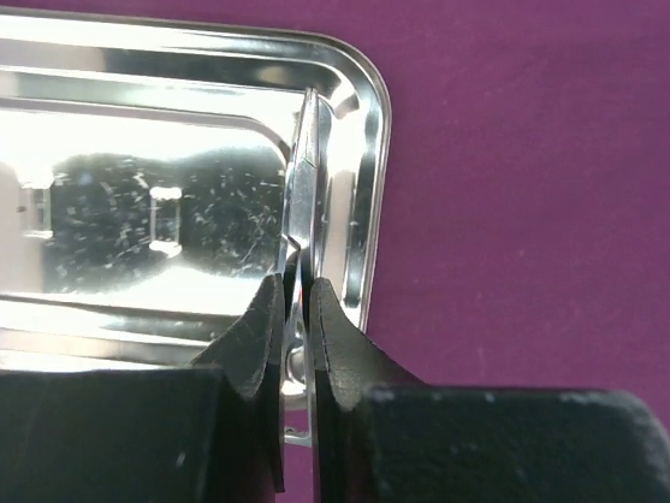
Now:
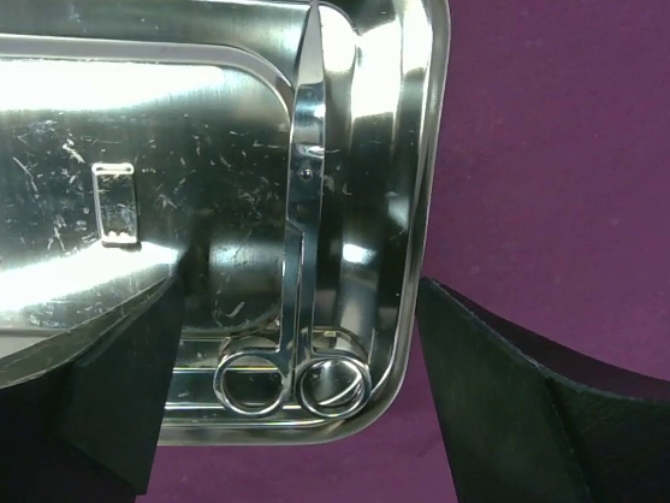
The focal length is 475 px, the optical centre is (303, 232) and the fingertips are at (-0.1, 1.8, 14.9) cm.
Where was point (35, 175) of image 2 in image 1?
[114, 194]
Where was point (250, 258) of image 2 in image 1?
[254, 262]
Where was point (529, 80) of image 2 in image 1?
[449, 146]
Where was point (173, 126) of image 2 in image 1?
[208, 168]
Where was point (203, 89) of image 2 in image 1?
[229, 144]
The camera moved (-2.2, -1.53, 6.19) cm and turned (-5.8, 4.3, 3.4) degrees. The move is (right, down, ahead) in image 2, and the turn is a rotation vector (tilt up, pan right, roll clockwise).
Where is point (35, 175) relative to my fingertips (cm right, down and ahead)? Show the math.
Same point in image 1: (114, 194)
Lens distortion: small
Corrected for the turn = (114, 194) rotated by (5.8, -4.3, -3.4) degrees = (65, 156)
Disparity in x = 65 - 35 = 30 px
Pixels from centre = 65 - 303 = -238 px
Depth = (focal length * move right - pixels from centre * move ahead) / disparity = (475 * (-2.2) - (-238) * 6.19) / 30 = (-1045 - (-1473.22)) / 30 = 428.22 / 30 = 14.3 cm
Right of the camera ~ -8.2 cm
Down from the camera ~ -1.8 cm
Offset = (right, down, depth) - fingertips = (-8.2, -1.8, 14.3) - (-0.1, 1.8, 14.9) = (-8.1, -3.6, -0.6) cm
Between the fingers? no
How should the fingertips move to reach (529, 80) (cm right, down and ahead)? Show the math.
Same point in image 1: (449, 146)
Lens distortion: small
Corrected for the turn = (449, 146) rotated by (5.8, -4.3, -3.4) degrees = (407, 90)
Disparity in x = 407 - 529 = -122 px
Pixels from centre = 407 - 303 = 104 px
Depth = (focal length * move right - pixels from centre * move ahead) / disparity = (475 * (-2.2) - 104 * 6.19) / (-122) = (-1045 - 643.76) / (-122) = -1688.76 / (-122) = 13.8 cm
Right of the camera ~ 6.7 cm
Down from the camera ~ -4.5 cm
Offset = (right, down, depth) - fingertips = (6.7, -4.5, 13.8) - (-0.1, 1.8, 14.9) = (6.8, -6.3, -1.1) cm
Between the fingers? no
